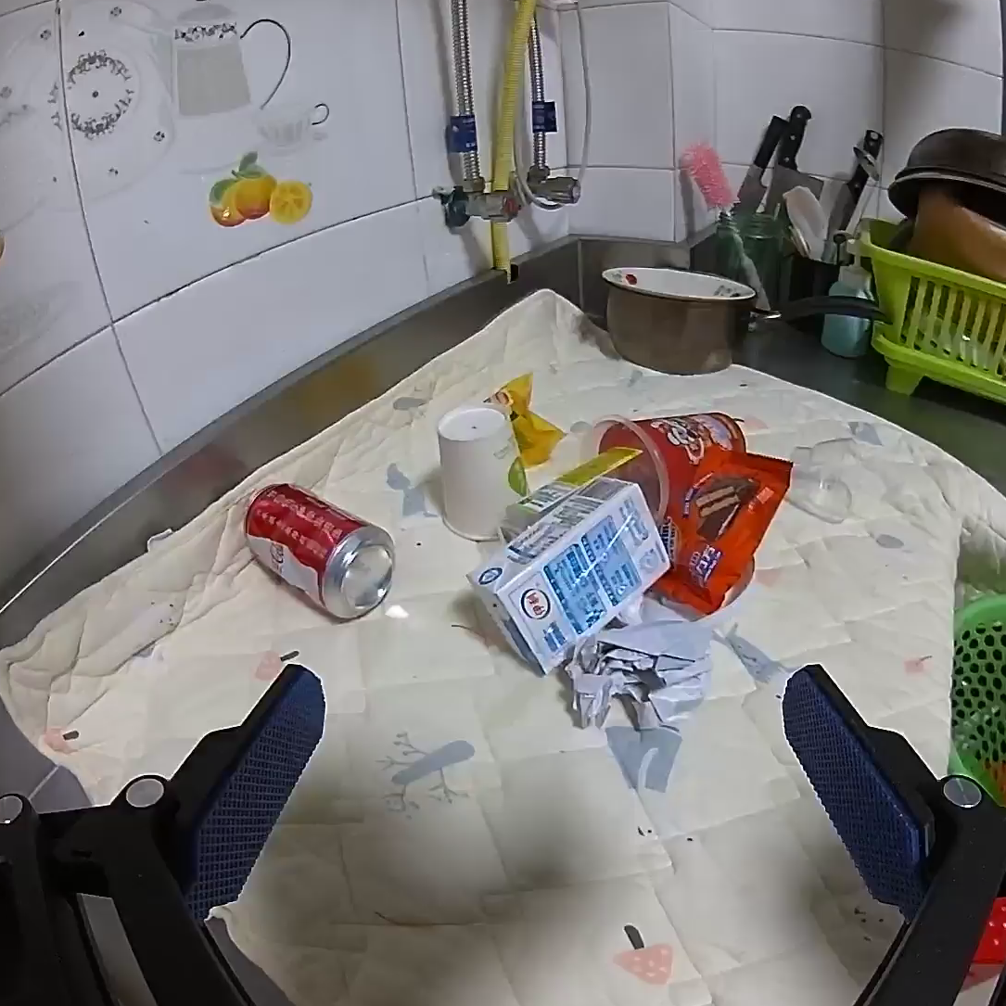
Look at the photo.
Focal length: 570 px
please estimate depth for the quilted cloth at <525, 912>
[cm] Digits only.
21.7

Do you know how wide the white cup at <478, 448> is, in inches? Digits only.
2.3

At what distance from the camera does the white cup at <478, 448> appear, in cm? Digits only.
38.7

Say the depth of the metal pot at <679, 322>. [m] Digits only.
0.592

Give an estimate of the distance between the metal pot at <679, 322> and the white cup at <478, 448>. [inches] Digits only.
12.7

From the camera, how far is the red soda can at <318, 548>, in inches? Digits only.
13.3

